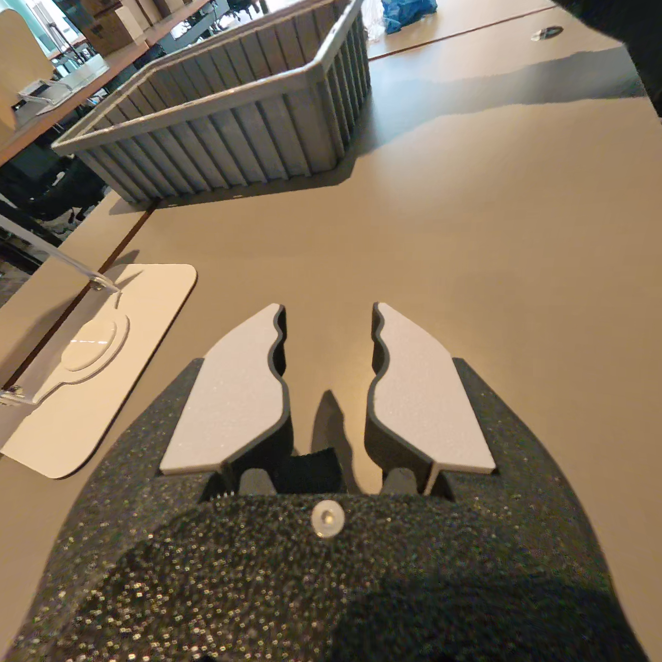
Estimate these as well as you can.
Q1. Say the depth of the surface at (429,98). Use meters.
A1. I'd estimate 0.360 m.

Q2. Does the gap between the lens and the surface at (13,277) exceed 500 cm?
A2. no

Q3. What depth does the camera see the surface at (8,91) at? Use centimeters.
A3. 122.7 cm from the camera.

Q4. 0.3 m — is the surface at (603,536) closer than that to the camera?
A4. yes

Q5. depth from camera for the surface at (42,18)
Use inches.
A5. It's about 95.2 in away.

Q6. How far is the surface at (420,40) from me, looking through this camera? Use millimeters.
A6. The surface at (420,40) sits about 463 mm away.

